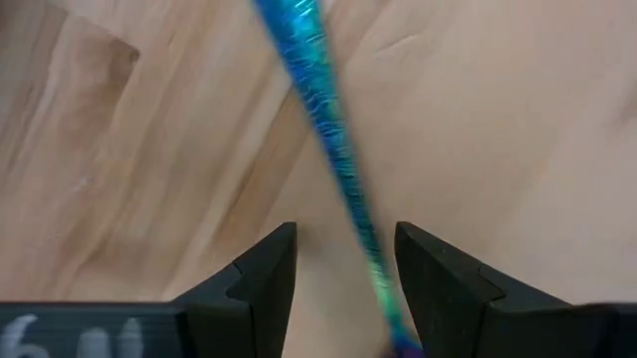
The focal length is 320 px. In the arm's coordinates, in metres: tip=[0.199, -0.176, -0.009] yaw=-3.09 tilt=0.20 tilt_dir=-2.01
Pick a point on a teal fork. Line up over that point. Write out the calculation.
Teal fork: at (318, 129)
Where the gripper would land: (344, 227)
Offset right in the image ≈ -0.010 m
Offset up in the image ≈ 0.036 m
Image right, in the arm's axes = (cos(yaw), sin(yaw)) = (cos(-3.09), sin(-3.09)) = (-0.999, -0.052)
Image up, in the arm's axes = (-sin(yaw), cos(yaw)) = (0.052, -0.999)
Move = offset right × image right + offset up × image up = -0.010 × (-0.999, -0.052) + 0.036 × (0.052, -0.999) = (0.012, -0.035) m
Goal = tip + move = (0.199, -0.176) + (0.012, -0.035) = (0.211, -0.211) m
Length of the move = √(0.012² + (-0.035)²) = 0.037 m
Already lined up (within 0.02 m)? 0.037 ≥ 0.02, so no
